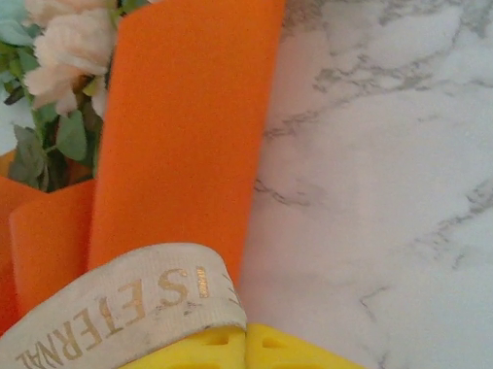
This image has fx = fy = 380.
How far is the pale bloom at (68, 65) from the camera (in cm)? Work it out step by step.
True span ≈ 5.2 cm
Edges: (56, 108), (83, 13)
Apparent span = √((83 − 56)² + (108 − 13)²) = 99 px
Depth = focal length × true span ÷ apparent span = 380 × 5.2 ÷ 99 = 20.0 cm
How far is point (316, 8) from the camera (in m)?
0.195
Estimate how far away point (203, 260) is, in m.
0.088
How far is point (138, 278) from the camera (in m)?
0.085
